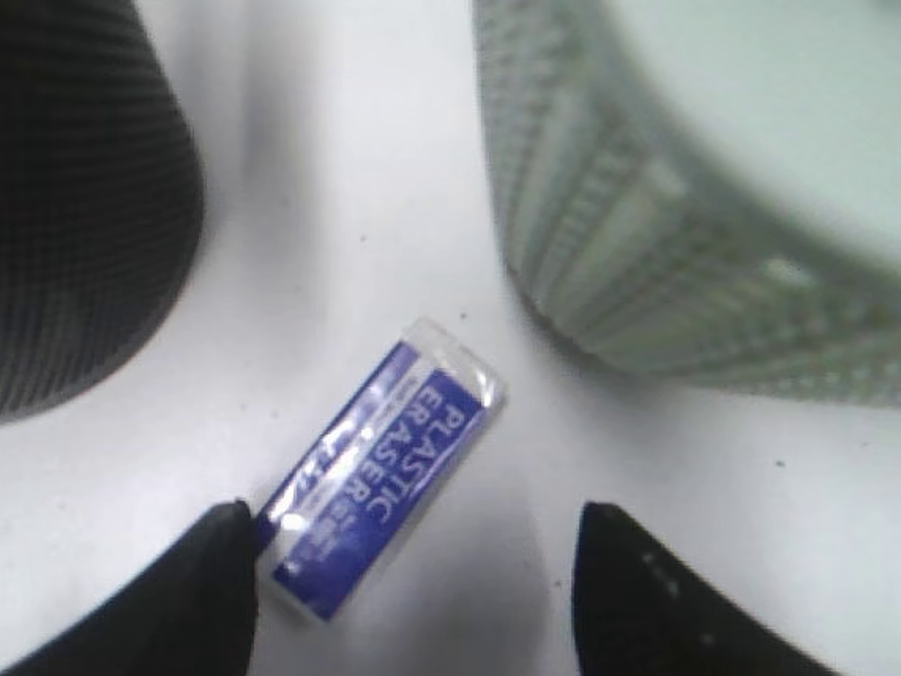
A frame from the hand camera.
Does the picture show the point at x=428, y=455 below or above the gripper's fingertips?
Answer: In the picture, the point at x=428, y=455 is above the gripper's fingertips.
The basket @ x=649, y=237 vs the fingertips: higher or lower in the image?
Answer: The basket @ x=649, y=237 is higher in the image.
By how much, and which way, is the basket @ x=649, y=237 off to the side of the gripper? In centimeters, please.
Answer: For the fingers to line up with the basket @ x=649, y=237, the hand should shift 1.9 centimeters right.
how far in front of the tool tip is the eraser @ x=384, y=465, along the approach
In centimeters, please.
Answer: Along the gripper's pointing direction, the eraser @ x=384, y=465 lies ahead of the fingertips by 1.5 centimeters.
